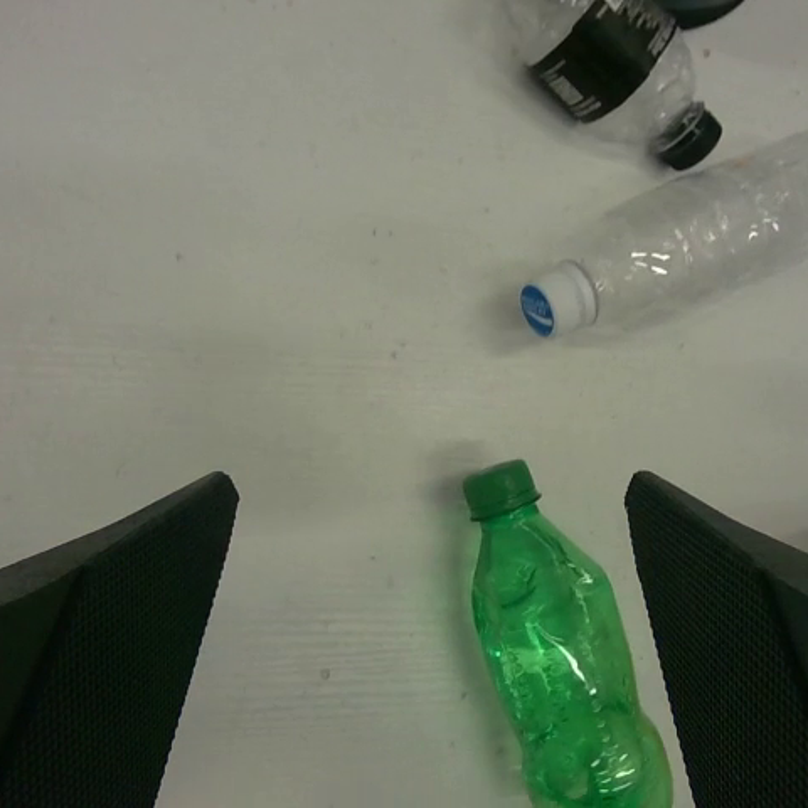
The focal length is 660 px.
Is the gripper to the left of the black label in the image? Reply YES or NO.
YES.
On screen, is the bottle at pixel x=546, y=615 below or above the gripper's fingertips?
Below.
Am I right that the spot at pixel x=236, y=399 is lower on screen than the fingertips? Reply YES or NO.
NO.
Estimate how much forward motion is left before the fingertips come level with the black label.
9.5 inches.
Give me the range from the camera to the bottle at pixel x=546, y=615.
10.6 inches.
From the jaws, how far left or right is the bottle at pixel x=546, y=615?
Right: 1.7 inches.
